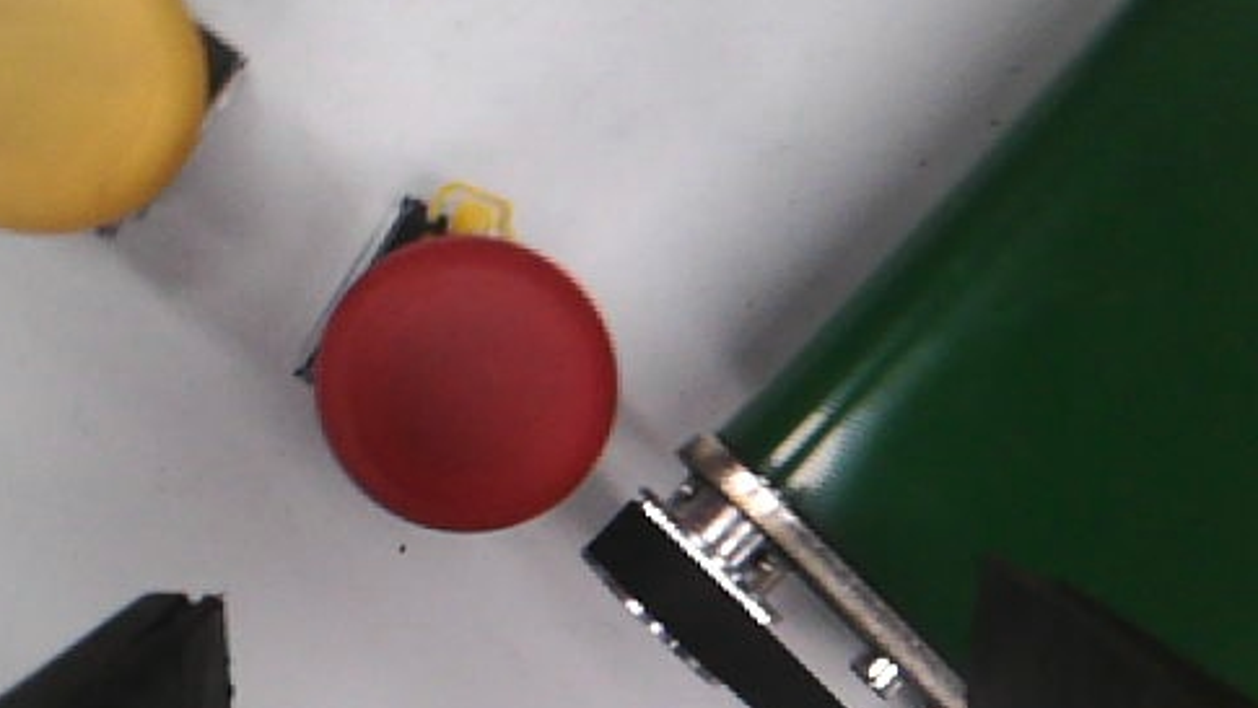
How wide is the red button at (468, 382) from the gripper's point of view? My estimate is 3.8 centimetres.
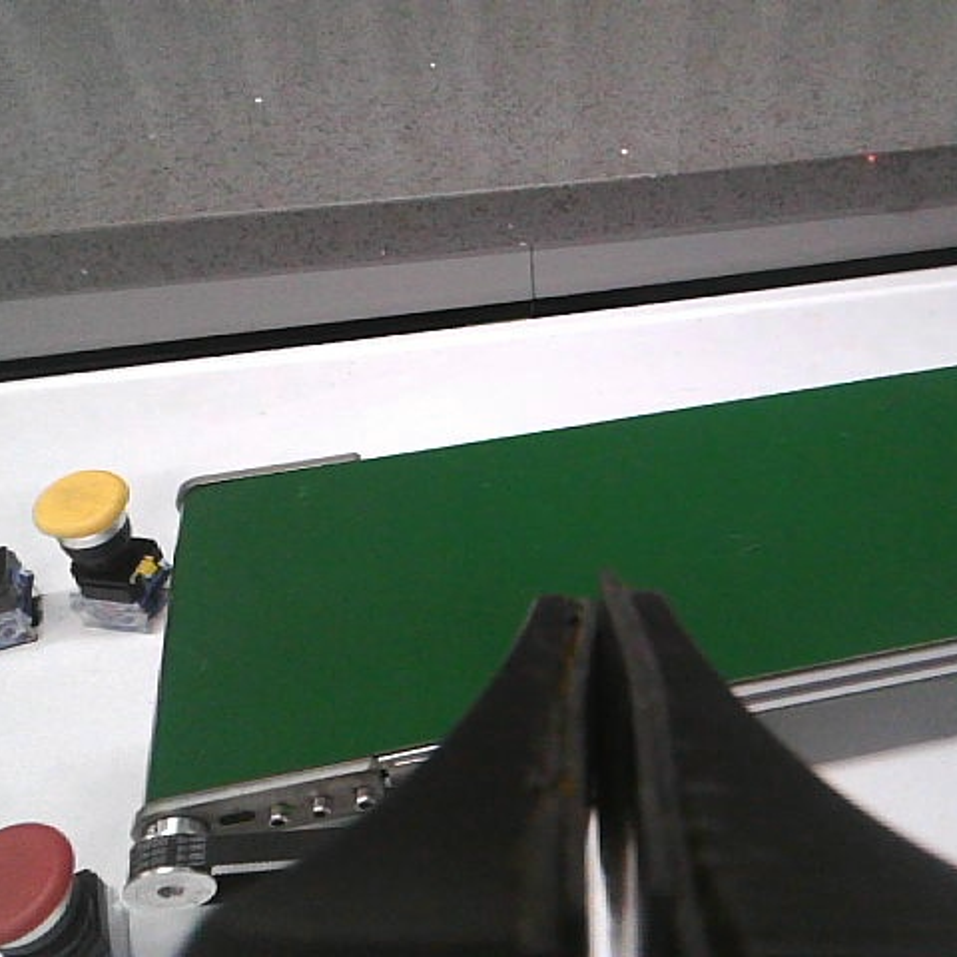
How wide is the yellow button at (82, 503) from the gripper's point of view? My estimate is 3.7 centimetres.
